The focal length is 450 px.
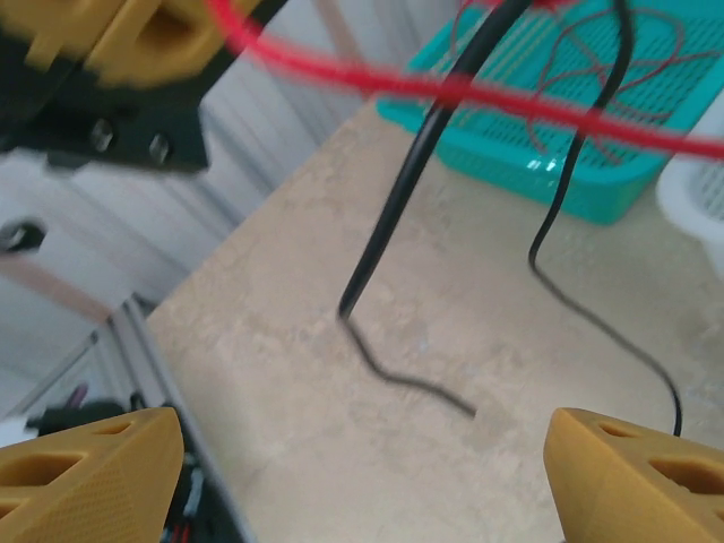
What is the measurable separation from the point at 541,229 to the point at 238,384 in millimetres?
333

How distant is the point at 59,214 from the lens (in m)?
0.535

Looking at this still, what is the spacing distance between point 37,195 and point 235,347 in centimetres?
29.4

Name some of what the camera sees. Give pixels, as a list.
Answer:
- black cable [396,215]

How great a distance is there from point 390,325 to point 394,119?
0.631ft

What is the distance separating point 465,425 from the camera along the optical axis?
1.120 feet

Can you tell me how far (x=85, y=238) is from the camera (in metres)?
0.565

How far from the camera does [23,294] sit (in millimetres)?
552

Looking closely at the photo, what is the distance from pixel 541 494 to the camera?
297 mm

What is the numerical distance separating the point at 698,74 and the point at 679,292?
235 mm

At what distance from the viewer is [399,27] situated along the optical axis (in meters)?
0.697

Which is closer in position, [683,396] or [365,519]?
[683,396]

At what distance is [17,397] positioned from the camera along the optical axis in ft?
1.998

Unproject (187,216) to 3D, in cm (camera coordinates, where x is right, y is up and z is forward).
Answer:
(-24.5, 7.4, 63.2)

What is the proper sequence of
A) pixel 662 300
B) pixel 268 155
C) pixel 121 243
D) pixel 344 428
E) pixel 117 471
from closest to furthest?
pixel 117 471 → pixel 662 300 → pixel 344 428 → pixel 121 243 → pixel 268 155

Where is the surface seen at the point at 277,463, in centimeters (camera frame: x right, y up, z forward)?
(-7.2, -17.3, 39.4)

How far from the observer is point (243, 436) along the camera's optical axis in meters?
0.425

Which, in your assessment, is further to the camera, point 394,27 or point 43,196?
point 394,27
